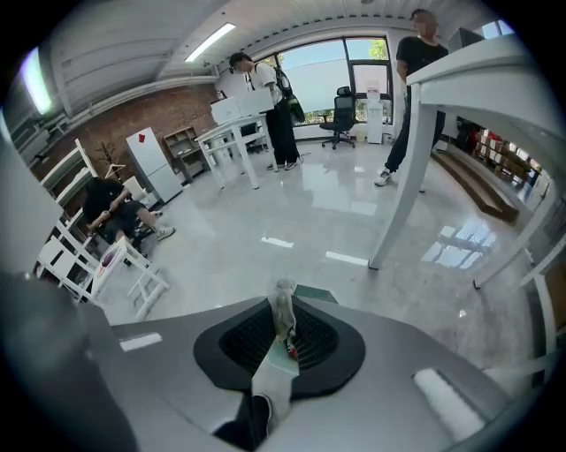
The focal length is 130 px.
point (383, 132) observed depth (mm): 2074
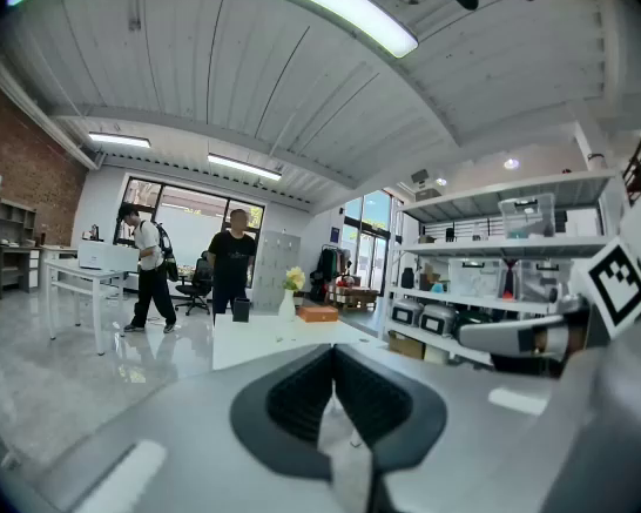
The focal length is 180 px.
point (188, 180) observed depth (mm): 3314
